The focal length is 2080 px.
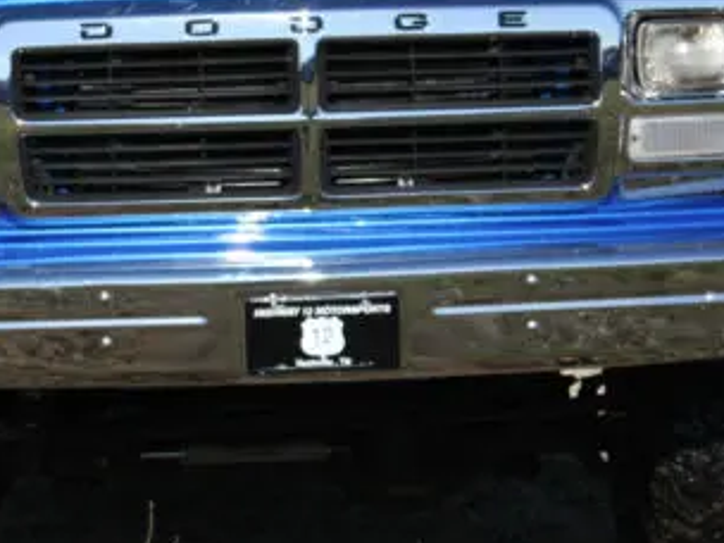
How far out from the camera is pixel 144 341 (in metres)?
4.10

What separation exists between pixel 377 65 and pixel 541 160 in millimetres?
405

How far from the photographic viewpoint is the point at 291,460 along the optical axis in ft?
15.4

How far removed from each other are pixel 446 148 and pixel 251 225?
442mm

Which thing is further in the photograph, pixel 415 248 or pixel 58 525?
pixel 58 525

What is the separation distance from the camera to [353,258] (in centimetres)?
423

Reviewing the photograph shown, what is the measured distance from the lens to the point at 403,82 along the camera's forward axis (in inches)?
169

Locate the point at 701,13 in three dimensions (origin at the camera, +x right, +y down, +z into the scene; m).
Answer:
(0.71, -0.54, 4.41)

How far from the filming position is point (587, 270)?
4180 millimetres

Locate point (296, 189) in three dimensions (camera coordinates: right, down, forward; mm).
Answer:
(-134, -168, 4273)

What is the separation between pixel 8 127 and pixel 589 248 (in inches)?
47.5

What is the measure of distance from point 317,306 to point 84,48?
27.9 inches

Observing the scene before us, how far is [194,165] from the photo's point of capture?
4272 mm

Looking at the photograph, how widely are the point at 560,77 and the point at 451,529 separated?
1.94 metres

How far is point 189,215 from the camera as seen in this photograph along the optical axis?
426 cm

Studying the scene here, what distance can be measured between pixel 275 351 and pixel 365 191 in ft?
1.33

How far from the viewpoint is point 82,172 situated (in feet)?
14.0

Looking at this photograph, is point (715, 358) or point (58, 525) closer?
point (715, 358)

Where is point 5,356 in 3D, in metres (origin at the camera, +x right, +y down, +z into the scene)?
(-0.71, 0.17, 4.11)

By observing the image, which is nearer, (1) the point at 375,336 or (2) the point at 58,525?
(1) the point at 375,336

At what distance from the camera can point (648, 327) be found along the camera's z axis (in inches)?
166
